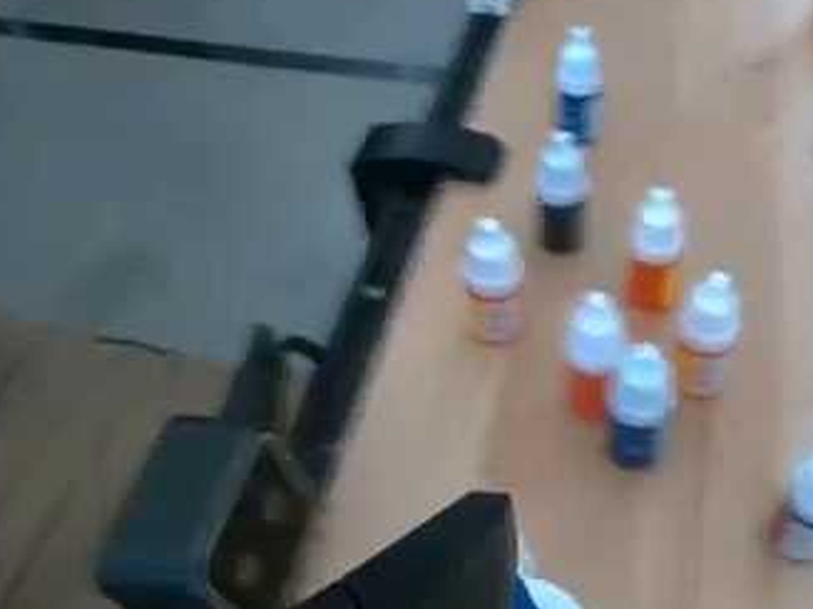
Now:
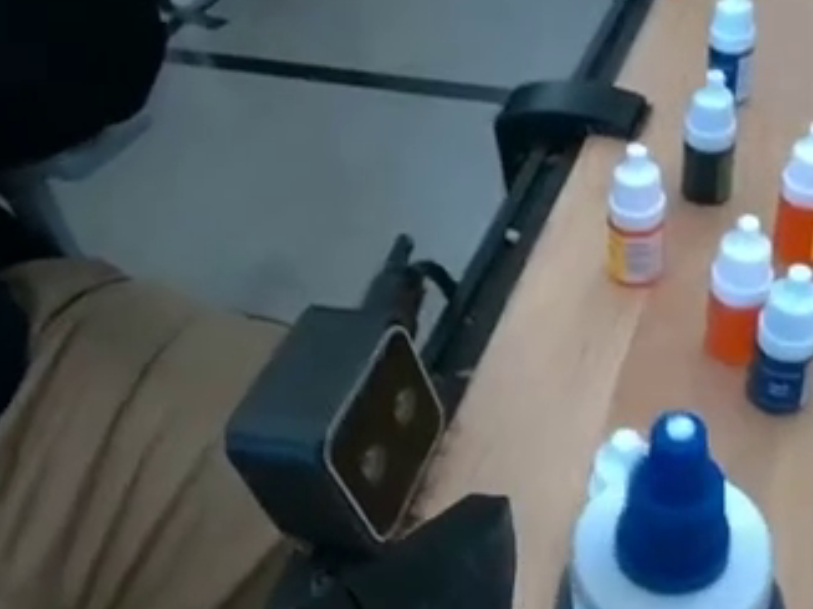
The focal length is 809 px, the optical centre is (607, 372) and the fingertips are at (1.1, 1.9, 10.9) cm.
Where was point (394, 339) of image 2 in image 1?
[262, 449]
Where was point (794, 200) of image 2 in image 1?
[642, 257]
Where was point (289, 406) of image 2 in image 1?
[163, 531]
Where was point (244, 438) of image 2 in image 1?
[119, 570]
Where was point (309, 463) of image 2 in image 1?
[188, 586]
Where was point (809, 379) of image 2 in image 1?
[662, 433]
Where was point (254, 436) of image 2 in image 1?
[130, 567]
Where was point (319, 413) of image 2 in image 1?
[194, 535]
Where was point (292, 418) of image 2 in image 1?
[167, 544]
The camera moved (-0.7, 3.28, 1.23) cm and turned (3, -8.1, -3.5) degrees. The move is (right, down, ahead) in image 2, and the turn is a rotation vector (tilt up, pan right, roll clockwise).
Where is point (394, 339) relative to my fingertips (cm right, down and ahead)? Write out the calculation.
Same point in image 1: (262, 449)
Lens distortion: small
With the camera's turn undone = (262, 449) rotated by (-3, 8.1, 3.5) degrees = (384, 470)
Shift in y = 470 - 339 = 131 px
Pixels from centre = 470 - 372 = 98 px
Depth = (focal length · move down - pixels from centre · move ahead) / shift = (809 · 3.28 - 98 · 1.23) / 131 = (2653.52 - 120.54) / 131 = 2532.98 / 131 = 19.3 cm
Right of the camera = (x - centre x) · depth / focal length = (394 - 607) · 19.3 / 809 = -5.1 cm
Down from the camera = (y - centre y) · depth / focal length = (339 - 372) · 19.3 / 809 = -0.8 cm
From the fingertips = (right, down, depth) - fingertips = (-5.1, -0.8, 19.3) - (1.1, 1.9, 10.9) = (-6.2, -2.7, 8.4) cm
Between the fingers? no
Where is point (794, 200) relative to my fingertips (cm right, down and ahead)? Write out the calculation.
Same point in image 1: (642, 257)
Lens distortion: small
With the camera's turn undone = (642, 257) rotated by (-3, 8.1, 3.5) degrees = (763, 304)
Shift in y = 304 - 200 = 104 px
Pixels from centre = 304 - 372 = -68 px
Depth = (focal length · move down - pixels from centre · move ahead) / shift = (809 · 3.28 - (-68) · 1.23) / 104 = (2653.52 - (-83.64)) / 104 = 2737.16 / 104 = 26.3 cm
Right of the camera = (x - centre x) · depth / focal length = (794 - 607) · 26.3 / 809 = 6.1 cm
Down from the camera = (y - centre y) · depth / focal length = (200 - 372) · 26.3 / 809 = -5.6 cm
From the fingertips = (right, down, depth) - fingertips = (6.1, -5.6, 26.3) - (1.1, 1.9, 10.9) = (5.0, -7.5, 15.4) cm
Between the fingers? no
